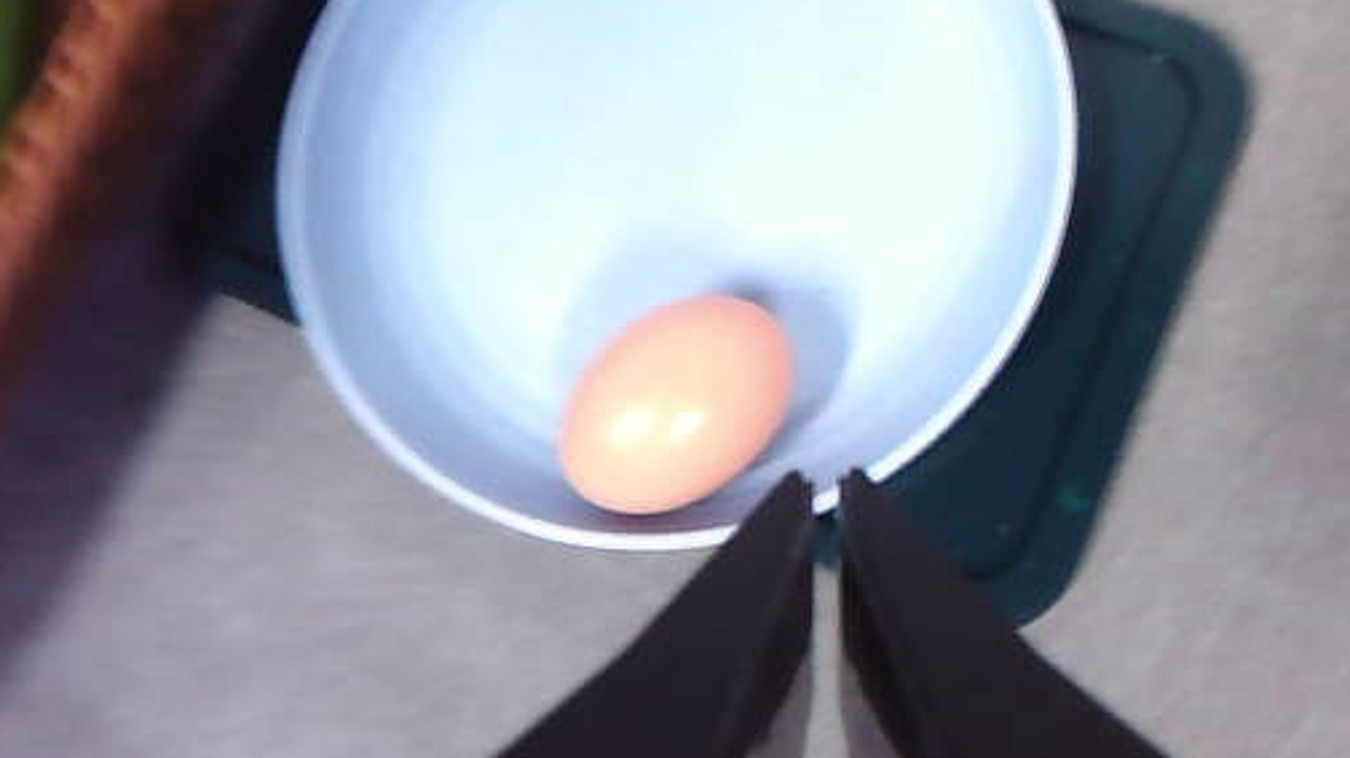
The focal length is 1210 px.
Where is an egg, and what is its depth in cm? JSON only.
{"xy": [681, 400], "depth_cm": 27.1}
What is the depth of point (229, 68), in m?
0.36
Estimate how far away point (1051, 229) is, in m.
0.28
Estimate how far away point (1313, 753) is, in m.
0.28
